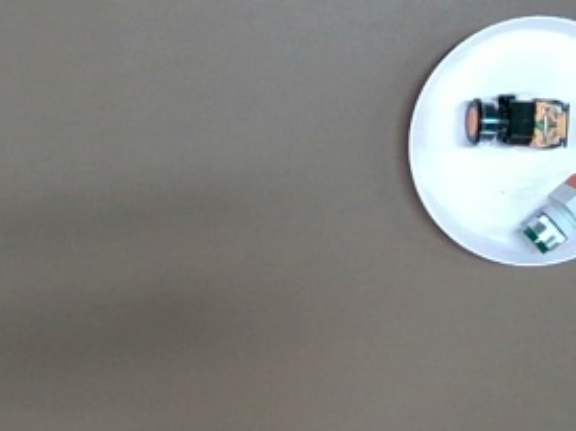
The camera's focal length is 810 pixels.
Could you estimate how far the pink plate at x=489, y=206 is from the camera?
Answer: 0.624 metres
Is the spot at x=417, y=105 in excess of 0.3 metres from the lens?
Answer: Yep
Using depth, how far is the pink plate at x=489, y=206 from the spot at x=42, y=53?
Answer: 0.357 metres
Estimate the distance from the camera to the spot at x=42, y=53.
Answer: 0.597 metres
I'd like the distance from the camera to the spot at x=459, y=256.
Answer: 0.634 metres
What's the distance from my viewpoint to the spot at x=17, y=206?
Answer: 0.619 metres
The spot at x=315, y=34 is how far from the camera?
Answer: 0.600 metres
